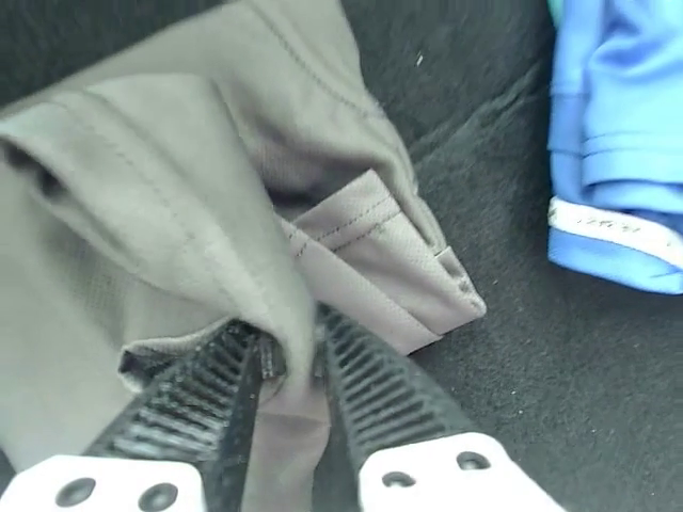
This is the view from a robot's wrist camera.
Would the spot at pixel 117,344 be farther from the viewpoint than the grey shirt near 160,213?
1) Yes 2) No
1

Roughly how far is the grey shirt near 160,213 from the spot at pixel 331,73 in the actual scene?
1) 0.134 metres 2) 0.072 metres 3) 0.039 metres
2

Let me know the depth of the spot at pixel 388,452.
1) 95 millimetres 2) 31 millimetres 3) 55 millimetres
1

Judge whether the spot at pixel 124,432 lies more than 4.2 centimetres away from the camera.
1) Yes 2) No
1

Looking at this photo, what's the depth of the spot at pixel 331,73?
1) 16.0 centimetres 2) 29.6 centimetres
1

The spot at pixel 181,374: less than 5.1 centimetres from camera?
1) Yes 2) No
2

